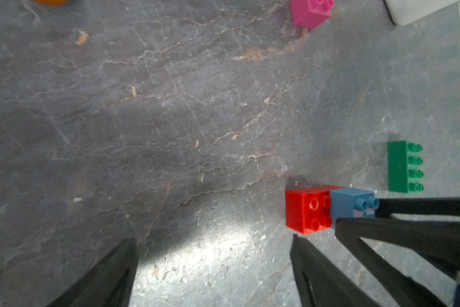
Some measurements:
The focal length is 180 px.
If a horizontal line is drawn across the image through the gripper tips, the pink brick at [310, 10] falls above it.
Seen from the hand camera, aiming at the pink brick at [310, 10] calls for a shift up.
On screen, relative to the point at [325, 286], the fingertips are higher.
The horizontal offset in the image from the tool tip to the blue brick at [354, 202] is 0.115 m to the right.
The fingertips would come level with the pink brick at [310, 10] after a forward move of 0.139 m.
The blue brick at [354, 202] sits 0.141 m from the camera.
